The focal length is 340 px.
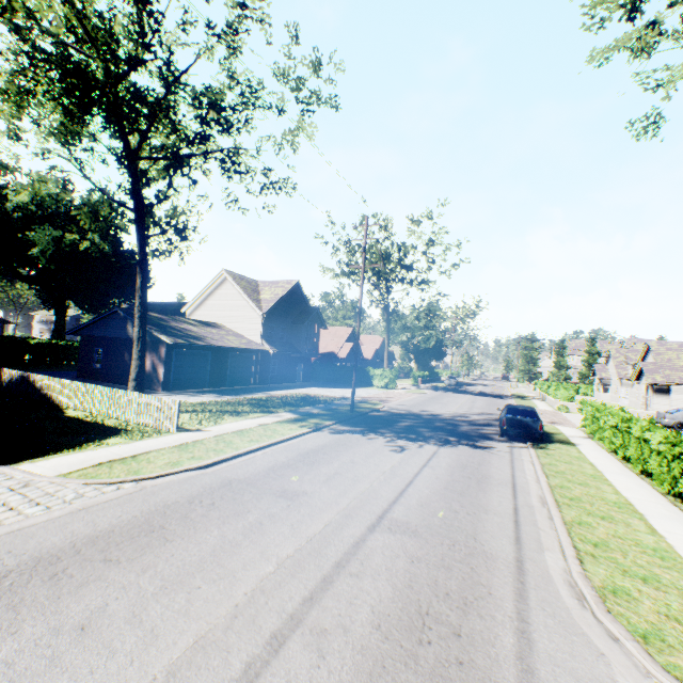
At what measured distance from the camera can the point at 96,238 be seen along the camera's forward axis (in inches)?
1955

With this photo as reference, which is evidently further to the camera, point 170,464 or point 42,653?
point 170,464

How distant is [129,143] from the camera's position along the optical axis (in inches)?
574

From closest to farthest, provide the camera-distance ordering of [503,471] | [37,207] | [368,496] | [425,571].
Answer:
[425,571] → [368,496] → [503,471] → [37,207]

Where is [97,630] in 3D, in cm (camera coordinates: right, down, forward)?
(-289, 342, 405)

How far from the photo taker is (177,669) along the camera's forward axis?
3646mm

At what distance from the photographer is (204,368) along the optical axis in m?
26.8

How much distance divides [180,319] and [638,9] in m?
31.3

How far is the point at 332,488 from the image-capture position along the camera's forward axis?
896 centimetres

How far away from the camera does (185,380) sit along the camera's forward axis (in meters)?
25.2

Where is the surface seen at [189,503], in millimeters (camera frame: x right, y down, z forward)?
(-3317, 3527, 7449)

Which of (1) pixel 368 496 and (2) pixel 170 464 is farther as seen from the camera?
(2) pixel 170 464

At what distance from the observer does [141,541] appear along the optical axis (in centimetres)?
589

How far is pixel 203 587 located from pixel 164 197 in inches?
904

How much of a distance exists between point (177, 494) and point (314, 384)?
99.9 feet

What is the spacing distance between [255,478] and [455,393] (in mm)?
36331

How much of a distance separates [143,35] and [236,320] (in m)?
23.5

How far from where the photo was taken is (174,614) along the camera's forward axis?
173 inches

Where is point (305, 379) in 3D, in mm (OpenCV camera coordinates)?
(-4266, 4521, 40750)

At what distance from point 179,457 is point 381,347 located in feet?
187

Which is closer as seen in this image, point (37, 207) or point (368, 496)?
point (368, 496)

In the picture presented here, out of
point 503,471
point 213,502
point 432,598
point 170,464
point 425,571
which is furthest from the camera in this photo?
point 503,471

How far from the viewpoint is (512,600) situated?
5.16 m
